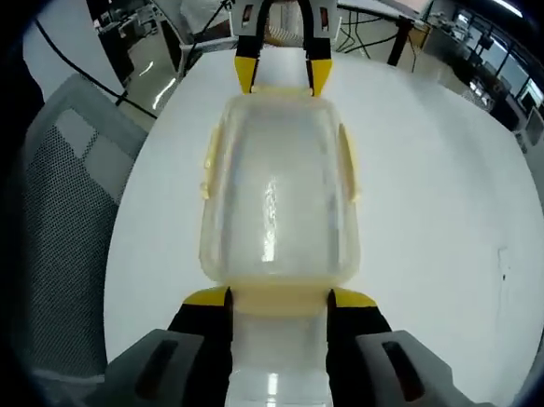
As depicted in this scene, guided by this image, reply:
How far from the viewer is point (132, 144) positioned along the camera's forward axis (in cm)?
23.9

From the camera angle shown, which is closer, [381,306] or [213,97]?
[381,306]

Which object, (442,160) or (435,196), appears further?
(442,160)

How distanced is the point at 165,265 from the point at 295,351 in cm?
14.7

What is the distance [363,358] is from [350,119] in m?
0.27

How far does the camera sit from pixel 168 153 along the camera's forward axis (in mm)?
226

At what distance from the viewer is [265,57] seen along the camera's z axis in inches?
12.70

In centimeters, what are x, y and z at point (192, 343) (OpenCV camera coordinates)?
(-2.9, 5.0, 5.4)

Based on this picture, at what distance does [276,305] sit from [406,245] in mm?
150

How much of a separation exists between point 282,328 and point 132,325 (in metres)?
0.16

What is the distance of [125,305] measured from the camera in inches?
5.98

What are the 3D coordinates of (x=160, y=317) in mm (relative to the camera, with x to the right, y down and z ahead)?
(-112, 113, 150)

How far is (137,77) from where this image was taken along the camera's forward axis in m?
1.81

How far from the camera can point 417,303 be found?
144 millimetres

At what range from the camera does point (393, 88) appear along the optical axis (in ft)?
0.93

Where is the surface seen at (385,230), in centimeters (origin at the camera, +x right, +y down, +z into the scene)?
(11.7, 2.8, 17.8)

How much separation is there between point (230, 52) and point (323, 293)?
476mm

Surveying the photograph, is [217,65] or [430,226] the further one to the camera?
[217,65]

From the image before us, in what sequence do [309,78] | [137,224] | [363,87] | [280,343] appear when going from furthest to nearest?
[363,87] > [137,224] > [309,78] > [280,343]

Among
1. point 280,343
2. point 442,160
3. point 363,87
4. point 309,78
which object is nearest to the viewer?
point 280,343

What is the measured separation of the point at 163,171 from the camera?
21.5 centimetres

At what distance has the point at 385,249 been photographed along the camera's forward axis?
17.0 centimetres

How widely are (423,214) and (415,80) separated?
37.6 cm
